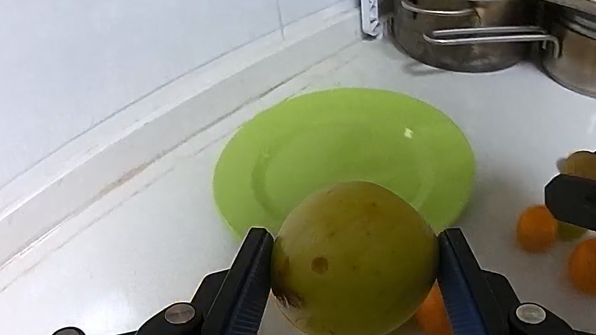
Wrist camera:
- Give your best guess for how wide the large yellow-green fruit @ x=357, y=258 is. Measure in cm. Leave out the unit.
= 4.6
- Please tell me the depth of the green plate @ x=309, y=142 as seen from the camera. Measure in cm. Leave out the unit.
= 39.0
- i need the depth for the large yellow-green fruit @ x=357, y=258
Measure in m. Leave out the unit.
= 0.099
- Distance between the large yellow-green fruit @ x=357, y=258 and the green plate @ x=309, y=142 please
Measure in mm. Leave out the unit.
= 294
